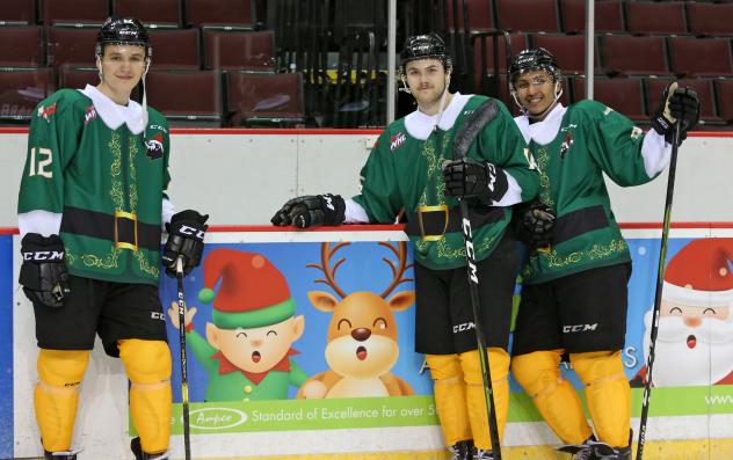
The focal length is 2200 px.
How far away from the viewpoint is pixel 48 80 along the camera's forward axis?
993 cm

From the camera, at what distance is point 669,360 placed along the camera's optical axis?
21.0ft

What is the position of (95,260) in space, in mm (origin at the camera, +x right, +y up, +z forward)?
(-680, -76, 5527)

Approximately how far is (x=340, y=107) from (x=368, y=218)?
13.6 ft

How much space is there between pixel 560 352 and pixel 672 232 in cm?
52

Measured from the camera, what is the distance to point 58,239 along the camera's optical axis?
5.37m

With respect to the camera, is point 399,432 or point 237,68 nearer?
point 399,432

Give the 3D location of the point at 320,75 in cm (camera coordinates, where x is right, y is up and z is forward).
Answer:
(-23, 76, 1082)

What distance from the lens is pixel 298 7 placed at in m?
11.3

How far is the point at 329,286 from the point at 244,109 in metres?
4.15

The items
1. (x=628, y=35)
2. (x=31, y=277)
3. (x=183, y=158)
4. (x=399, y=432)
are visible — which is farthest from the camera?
(x=628, y=35)

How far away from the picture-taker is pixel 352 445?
620cm

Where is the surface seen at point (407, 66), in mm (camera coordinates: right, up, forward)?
(110, 438, 5902)

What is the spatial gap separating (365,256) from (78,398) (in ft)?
3.07

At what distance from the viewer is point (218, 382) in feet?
20.0

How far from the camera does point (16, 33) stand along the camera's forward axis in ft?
34.2

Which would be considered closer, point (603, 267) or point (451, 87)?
point (603, 267)

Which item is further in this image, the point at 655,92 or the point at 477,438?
the point at 655,92

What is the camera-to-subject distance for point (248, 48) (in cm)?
1085

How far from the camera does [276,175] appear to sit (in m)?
9.80

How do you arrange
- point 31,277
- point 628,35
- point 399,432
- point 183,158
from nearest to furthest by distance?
1. point 31,277
2. point 399,432
3. point 183,158
4. point 628,35

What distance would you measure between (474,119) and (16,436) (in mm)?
1499

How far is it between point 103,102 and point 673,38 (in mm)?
7273
